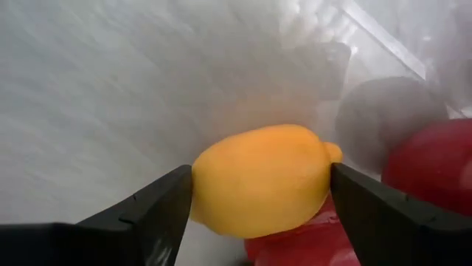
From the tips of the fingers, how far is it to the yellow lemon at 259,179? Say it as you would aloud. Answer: One centimetre
